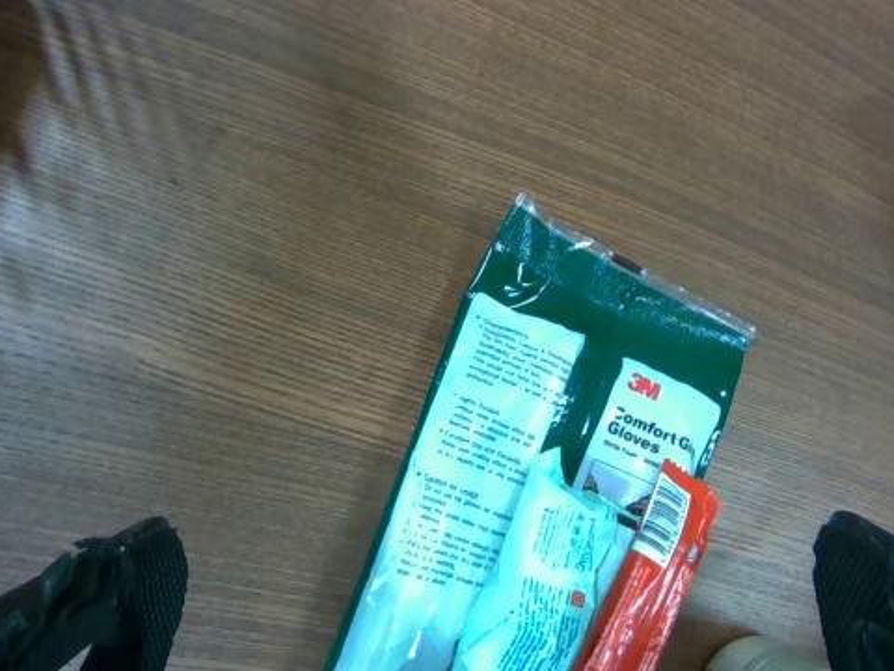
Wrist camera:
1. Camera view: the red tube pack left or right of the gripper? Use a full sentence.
Compared with the jaws, the red tube pack is off to the right.
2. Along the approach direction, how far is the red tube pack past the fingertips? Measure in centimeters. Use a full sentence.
Along the gripper's pointing direction, the red tube pack lies ahead of the fingertips by 8.4 centimeters.
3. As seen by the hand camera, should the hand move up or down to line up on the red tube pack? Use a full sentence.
Seen from the hand camera, aiming at the red tube pack calls for a shift down.
